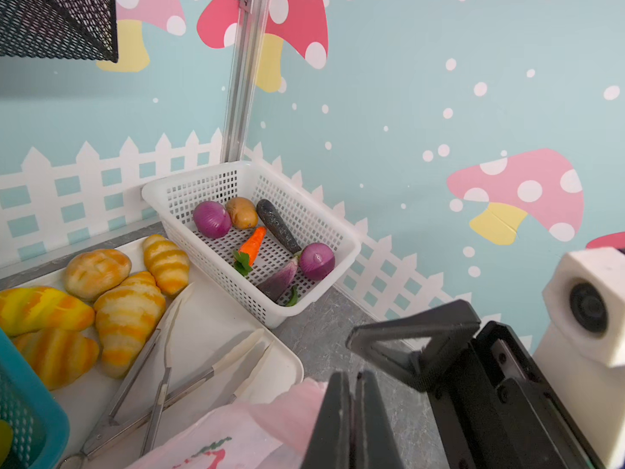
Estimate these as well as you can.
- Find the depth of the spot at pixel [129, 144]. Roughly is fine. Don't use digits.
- five hundred forty-eight millimetres
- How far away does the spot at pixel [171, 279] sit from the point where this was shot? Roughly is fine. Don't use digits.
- five hundred six millimetres
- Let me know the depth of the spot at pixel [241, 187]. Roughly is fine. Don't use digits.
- seven hundred nineteen millimetres
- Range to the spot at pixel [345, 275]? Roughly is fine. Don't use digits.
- six hundred seventy-three millimetres
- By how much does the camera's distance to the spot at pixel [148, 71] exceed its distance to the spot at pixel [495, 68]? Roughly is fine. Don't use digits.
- one hundred thirty-four millimetres
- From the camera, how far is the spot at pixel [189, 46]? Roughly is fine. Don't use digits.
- five hundred twenty-seven millimetres
